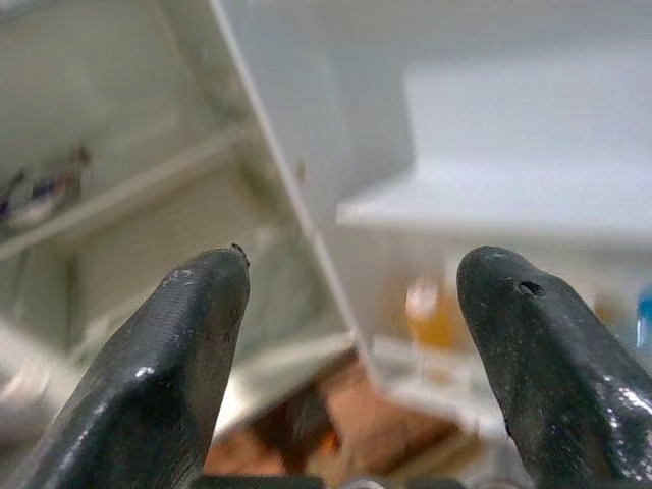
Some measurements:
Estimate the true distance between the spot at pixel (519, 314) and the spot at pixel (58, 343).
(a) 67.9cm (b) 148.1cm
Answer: a
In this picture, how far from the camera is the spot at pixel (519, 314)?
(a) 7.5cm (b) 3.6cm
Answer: a
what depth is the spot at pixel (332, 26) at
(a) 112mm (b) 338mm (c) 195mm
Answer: b
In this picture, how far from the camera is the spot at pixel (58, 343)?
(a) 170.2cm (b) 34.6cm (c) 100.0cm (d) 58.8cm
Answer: d
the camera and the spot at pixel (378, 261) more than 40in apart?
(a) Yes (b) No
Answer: b
